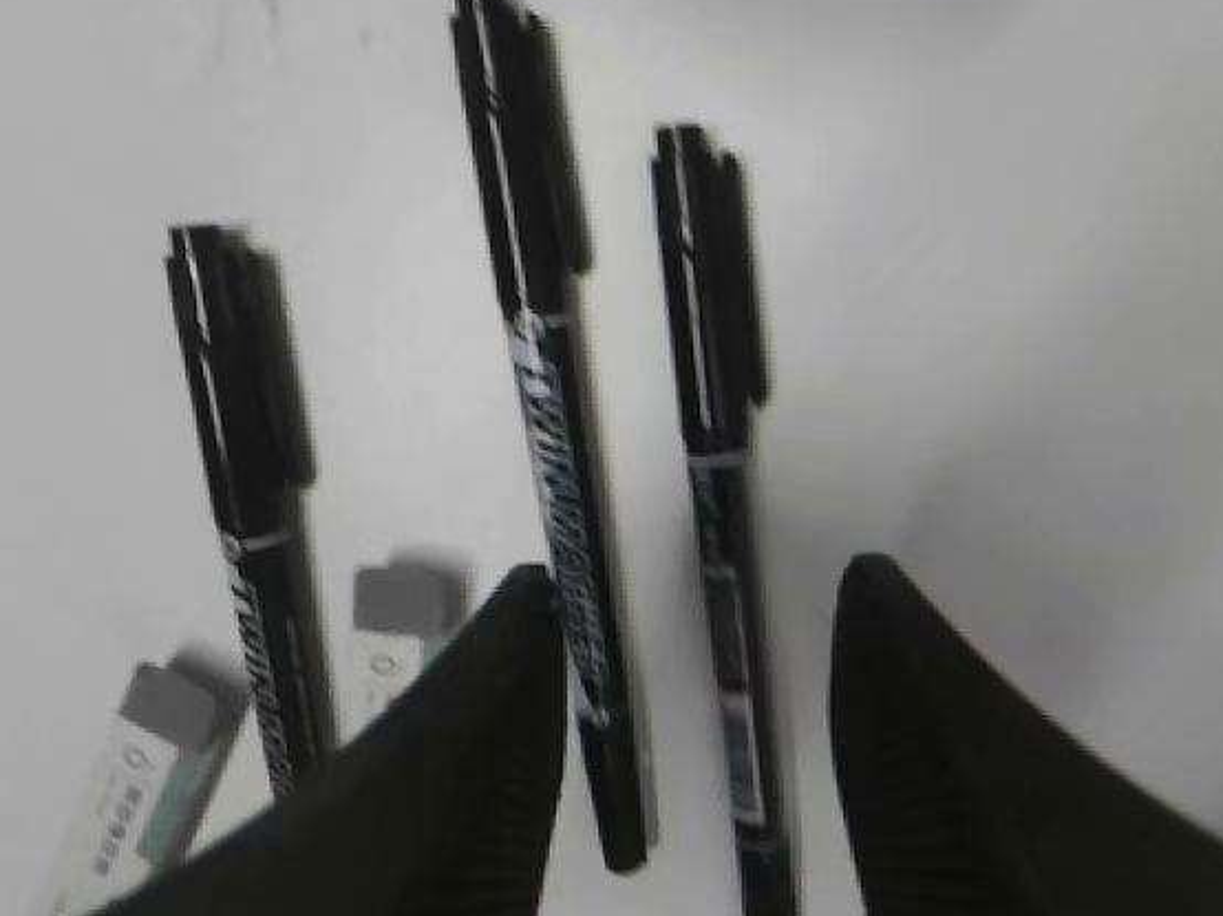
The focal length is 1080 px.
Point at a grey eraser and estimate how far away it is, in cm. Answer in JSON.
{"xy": [400, 599], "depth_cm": 16.6}
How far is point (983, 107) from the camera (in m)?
0.15
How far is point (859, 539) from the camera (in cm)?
16.5
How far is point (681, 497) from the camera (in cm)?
16.6
